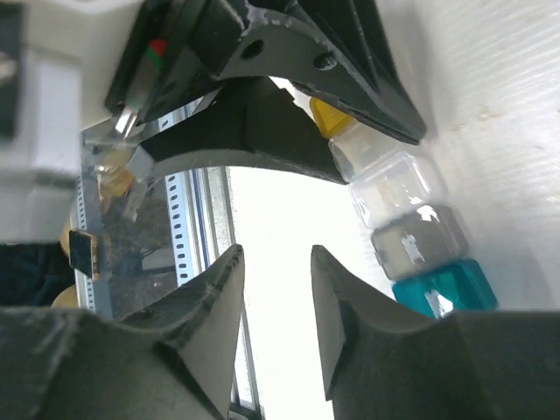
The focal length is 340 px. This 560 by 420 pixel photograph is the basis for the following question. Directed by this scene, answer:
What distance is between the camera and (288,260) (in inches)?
10.11

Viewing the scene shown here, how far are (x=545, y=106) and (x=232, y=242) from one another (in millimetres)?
242

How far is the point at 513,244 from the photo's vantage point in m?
0.154

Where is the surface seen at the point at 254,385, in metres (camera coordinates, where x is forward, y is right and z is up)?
(0.295, -0.024, -0.151)

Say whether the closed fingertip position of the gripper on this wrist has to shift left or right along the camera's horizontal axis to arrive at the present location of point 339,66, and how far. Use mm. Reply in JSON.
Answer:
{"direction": "right", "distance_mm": 22}

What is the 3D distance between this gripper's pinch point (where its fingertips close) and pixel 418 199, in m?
0.073

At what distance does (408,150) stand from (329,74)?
0.275 ft

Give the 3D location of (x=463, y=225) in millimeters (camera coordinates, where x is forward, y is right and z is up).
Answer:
(169, 91, -6)

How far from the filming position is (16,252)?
94.2 centimetres

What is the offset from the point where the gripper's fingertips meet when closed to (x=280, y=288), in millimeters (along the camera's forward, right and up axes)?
(114, 1, -41)

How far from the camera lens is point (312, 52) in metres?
0.109

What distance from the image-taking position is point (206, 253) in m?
0.343

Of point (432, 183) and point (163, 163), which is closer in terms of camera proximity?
point (163, 163)

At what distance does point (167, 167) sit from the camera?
0.461 feet

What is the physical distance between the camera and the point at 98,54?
0.095 meters

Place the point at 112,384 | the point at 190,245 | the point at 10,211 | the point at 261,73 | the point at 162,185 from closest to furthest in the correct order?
the point at 112,384, the point at 10,211, the point at 261,73, the point at 190,245, the point at 162,185

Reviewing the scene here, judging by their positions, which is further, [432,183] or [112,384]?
[432,183]

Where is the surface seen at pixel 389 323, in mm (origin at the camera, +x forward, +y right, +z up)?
(69, 22, -22)

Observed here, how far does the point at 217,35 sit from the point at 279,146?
87 millimetres

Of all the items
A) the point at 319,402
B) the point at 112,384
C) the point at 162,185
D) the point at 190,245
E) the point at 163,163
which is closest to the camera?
the point at 112,384

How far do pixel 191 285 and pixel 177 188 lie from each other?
0.296 meters

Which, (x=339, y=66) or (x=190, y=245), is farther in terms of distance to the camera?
(x=190, y=245)

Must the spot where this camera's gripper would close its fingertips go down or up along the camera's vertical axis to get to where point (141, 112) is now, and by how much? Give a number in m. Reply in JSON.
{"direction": "up", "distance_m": 0.052}

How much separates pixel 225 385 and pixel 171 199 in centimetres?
31.2

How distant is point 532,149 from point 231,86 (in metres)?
0.142

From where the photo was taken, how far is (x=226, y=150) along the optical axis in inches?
6.00

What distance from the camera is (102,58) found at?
0.098 metres
